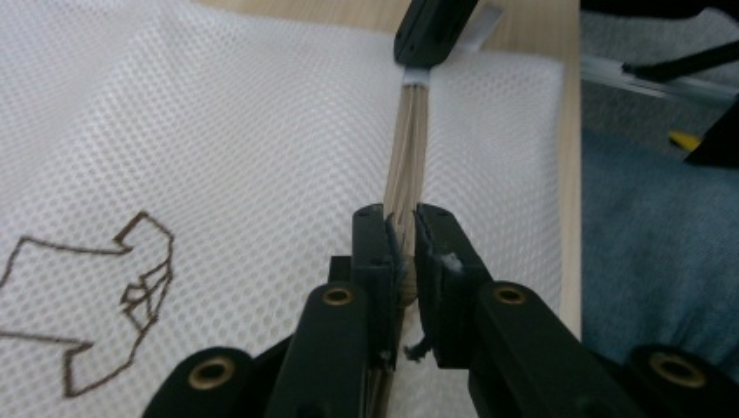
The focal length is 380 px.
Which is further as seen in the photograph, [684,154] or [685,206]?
[684,154]

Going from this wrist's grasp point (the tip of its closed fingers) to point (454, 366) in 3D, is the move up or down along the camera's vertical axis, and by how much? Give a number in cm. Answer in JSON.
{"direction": "down", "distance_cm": 2.4}

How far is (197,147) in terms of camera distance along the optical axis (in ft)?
0.543

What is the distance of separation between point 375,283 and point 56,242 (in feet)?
0.436

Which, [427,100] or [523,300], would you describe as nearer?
[523,300]

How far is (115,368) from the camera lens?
11.8 cm

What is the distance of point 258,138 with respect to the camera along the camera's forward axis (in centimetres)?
16.9

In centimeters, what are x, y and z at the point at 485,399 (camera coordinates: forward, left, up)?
(6.6, -2.0, -3.4)

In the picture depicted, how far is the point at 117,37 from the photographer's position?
18.7cm

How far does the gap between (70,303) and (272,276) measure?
7.4cm

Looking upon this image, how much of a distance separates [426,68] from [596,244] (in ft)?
0.477

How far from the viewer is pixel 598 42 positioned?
1.206 metres

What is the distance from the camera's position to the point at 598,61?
3.790 ft

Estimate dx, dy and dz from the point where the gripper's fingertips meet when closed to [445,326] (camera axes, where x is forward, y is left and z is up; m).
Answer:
(-0.038, -0.006, -0.016)

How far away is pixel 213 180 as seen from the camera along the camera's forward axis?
0.521 ft

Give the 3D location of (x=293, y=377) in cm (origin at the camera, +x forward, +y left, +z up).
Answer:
(5.2, 1.0, -2.3)

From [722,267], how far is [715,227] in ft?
0.071

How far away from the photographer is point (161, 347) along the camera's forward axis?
0.363 ft

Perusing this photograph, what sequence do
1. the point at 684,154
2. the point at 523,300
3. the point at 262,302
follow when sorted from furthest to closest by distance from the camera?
the point at 684,154
the point at 262,302
the point at 523,300

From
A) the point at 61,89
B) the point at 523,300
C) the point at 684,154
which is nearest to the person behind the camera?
the point at 523,300

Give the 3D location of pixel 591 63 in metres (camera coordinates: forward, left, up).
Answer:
(1.147, -0.679, 0.446)

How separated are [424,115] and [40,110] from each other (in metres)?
0.173

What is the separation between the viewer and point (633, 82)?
1.135 m

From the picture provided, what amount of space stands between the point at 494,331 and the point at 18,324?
0.507 feet

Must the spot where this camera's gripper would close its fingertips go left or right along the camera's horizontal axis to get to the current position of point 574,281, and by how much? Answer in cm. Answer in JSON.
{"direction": "right", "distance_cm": 7.0}

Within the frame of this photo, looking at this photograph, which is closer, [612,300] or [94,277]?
[94,277]

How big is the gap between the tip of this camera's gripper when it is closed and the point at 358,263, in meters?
0.038
